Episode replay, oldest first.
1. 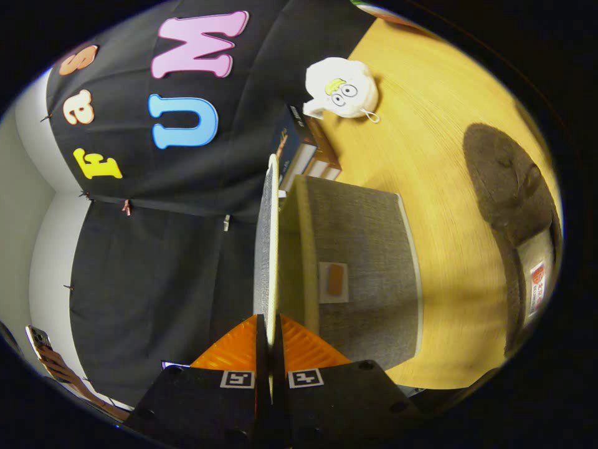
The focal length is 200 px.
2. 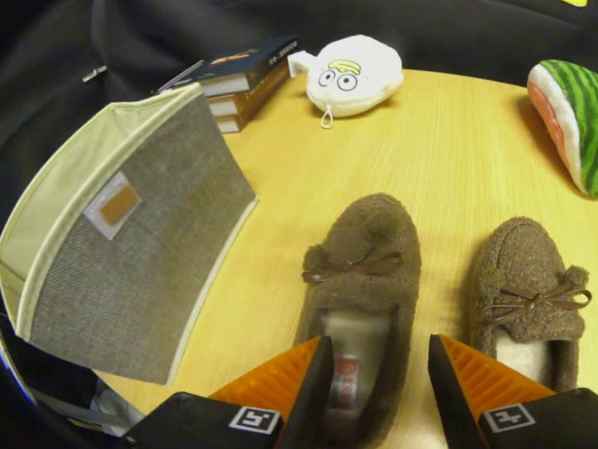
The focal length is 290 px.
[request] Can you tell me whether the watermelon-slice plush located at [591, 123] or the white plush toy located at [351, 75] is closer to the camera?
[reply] The watermelon-slice plush
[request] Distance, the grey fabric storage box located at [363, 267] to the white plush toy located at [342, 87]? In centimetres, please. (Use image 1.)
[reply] 35.3cm
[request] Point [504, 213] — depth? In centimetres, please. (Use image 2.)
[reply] 25.2cm
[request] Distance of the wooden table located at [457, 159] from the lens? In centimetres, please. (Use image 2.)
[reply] 32.2cm
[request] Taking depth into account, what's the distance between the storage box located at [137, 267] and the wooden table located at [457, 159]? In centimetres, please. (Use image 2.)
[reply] 37.5cm
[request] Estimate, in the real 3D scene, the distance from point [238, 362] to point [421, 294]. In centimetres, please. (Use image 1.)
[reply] 24.1cm
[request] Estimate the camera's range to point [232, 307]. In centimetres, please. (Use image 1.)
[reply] 94.1cm
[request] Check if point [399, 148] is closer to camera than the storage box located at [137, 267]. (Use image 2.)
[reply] No
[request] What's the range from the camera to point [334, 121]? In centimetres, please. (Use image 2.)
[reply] 43.1cm
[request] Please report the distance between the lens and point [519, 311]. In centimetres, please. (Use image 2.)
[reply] 13.0cm
